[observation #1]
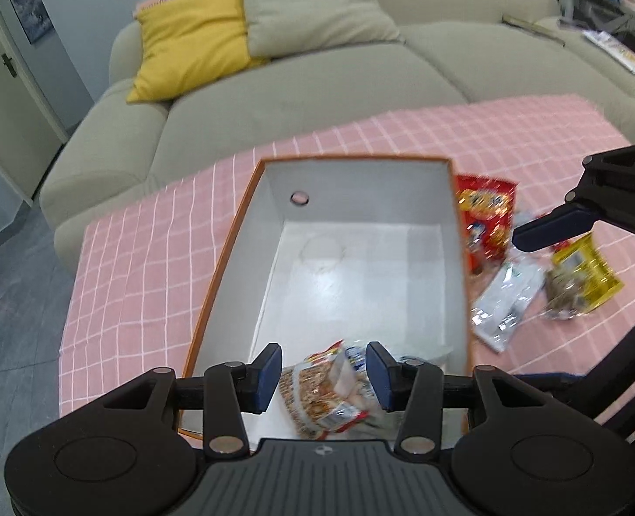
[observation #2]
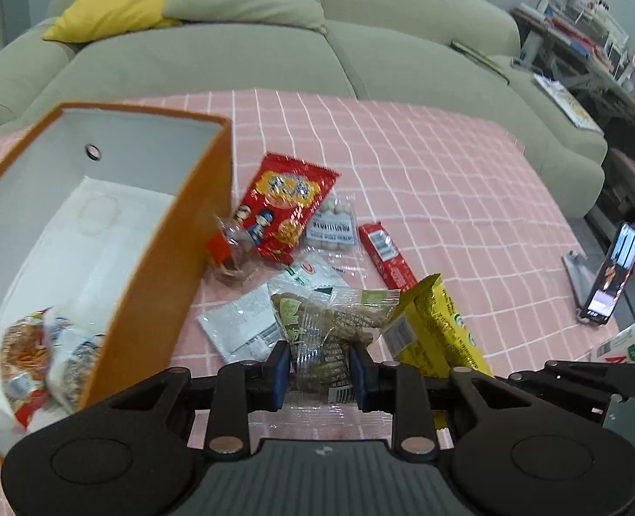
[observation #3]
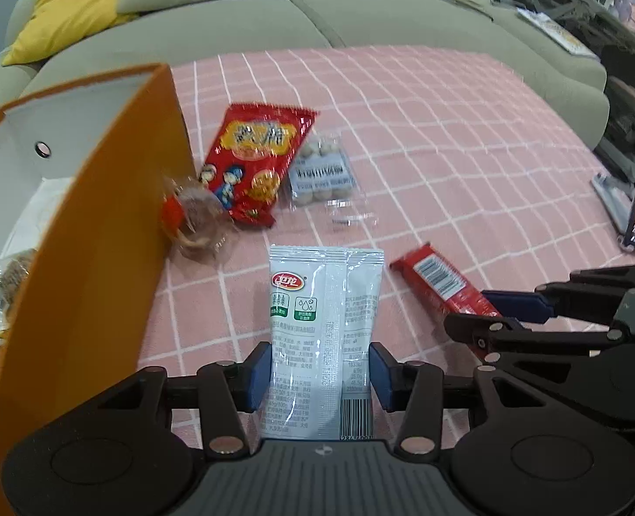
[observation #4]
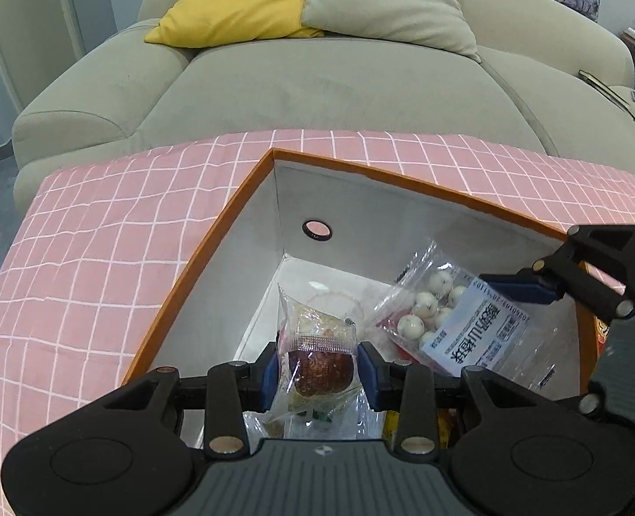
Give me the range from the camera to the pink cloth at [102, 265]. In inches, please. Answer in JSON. {"result_in": 10.9}
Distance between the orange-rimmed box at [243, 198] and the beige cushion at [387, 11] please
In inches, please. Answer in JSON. {"result_in": 27.0}
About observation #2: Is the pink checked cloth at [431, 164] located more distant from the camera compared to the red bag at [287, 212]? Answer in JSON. {"result": true}
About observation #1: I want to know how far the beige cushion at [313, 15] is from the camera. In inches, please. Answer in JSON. {"result_in": 28.4}
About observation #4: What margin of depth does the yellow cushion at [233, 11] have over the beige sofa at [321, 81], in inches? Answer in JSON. {"result_in": 3.1}
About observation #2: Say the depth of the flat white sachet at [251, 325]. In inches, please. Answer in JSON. {"result_in": 10.4}
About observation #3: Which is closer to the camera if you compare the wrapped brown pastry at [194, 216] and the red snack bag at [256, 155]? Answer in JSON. {"result": "wrapped brown pastry"}
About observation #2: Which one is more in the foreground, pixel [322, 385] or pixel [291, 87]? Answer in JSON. {"result": "pixel [322, 385]"}
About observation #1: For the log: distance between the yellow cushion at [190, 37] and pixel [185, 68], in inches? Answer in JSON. {"result_in": 4.8}
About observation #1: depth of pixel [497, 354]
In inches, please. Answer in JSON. {"result_in": 11.8}
